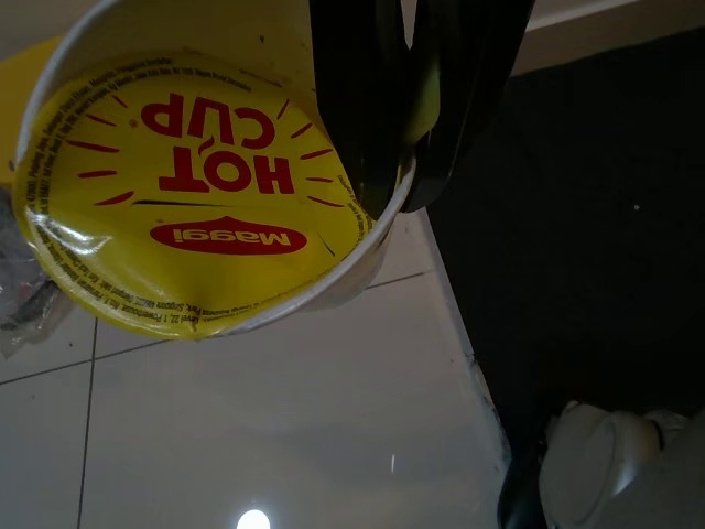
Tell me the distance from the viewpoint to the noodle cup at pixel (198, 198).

It's 0.117 metres away.

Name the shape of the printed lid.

Round

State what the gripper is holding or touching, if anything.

The rim of a cup

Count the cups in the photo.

There is one cup.

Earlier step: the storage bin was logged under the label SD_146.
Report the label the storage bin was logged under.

SD_146

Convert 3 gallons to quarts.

12 quarts

